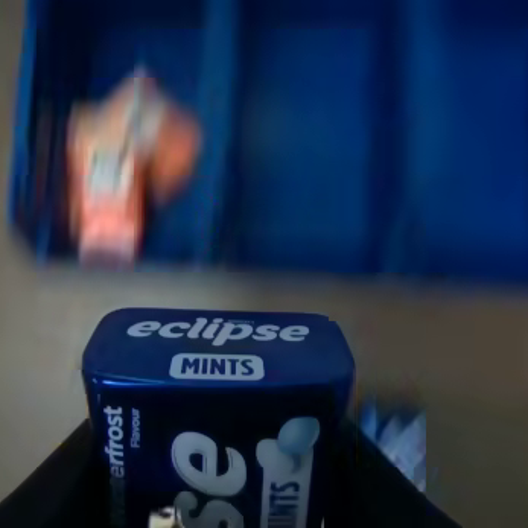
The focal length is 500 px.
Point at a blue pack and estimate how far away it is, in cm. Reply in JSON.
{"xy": [219, 385], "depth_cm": 6.0}
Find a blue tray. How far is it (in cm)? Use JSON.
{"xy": [416, 107], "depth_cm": 29.0}
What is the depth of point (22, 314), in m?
0.311
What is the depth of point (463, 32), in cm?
31.0
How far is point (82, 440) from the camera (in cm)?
6.8
